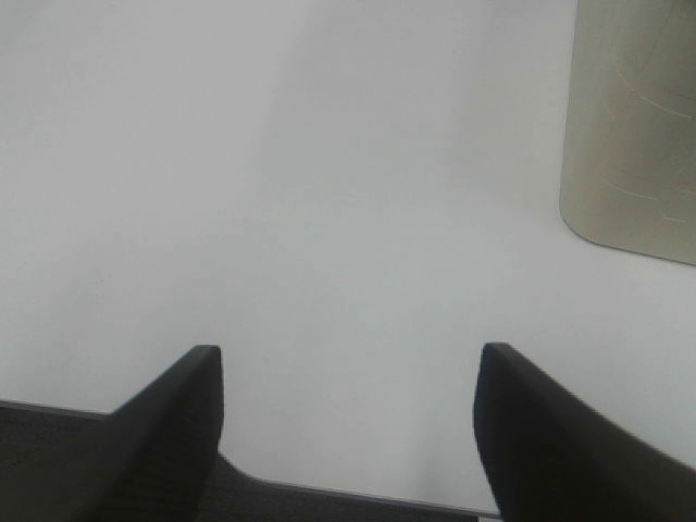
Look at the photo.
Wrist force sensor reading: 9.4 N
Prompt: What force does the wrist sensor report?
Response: The wrist sensor reports a force of 9.4 N.

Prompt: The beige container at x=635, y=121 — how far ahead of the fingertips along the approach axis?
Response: I'd say 19.1 centimetres.

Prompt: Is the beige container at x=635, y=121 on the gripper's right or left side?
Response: Going by the photo, right.

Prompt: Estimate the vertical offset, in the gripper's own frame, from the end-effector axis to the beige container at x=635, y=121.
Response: Looks like 2.8 centimetres up.

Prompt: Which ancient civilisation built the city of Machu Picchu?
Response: The Inca civilisation

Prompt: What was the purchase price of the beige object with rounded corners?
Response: The photo cannot show its price.

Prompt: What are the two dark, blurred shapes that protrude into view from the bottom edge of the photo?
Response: Gripper fingers

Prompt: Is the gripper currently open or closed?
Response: The gripper is open.

